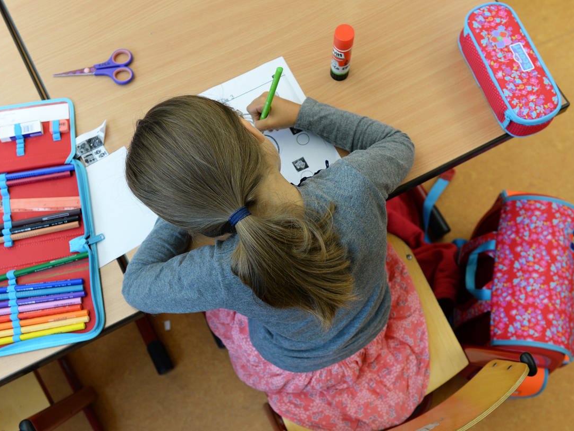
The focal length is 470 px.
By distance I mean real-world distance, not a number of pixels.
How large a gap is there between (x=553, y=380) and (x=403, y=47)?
1210 millimetres

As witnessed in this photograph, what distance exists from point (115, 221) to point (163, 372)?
0.79 meters

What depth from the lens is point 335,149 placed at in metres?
0.98

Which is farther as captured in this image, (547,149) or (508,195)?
(547,149)

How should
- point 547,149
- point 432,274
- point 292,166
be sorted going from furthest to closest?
point 547,149 → point 432,274 → point 292,166

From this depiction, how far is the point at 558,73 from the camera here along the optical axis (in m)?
1.79

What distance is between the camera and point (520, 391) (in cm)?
122

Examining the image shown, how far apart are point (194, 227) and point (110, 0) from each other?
64cm

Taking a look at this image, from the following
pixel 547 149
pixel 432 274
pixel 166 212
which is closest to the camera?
pixel 166 212

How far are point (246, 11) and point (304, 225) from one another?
24.2 inches

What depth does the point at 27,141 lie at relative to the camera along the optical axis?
96cm

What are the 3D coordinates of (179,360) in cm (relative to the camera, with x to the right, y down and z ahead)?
(-36, 49, 158)

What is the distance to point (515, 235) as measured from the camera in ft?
4.04

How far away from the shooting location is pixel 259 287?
26.3 inches

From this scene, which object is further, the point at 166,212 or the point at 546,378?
the point at 546,378

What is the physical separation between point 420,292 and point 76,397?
1004 mm

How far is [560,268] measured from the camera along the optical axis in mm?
1188

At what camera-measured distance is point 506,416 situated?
1.53m

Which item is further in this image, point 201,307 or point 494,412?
point 494,412

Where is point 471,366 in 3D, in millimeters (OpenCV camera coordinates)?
(439, 360, 1141)

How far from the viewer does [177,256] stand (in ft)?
2.72

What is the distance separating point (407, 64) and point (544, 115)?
0.29 metres

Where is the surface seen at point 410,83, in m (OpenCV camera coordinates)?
(0.26, -0.28, 1.00)
